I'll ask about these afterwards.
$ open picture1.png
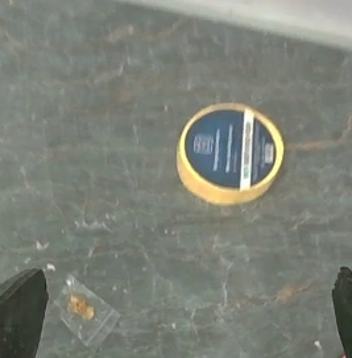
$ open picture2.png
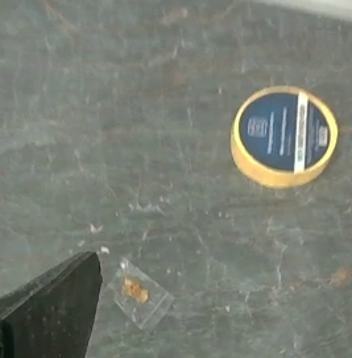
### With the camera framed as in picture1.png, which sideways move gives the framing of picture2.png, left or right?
left

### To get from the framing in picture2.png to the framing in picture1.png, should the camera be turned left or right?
right

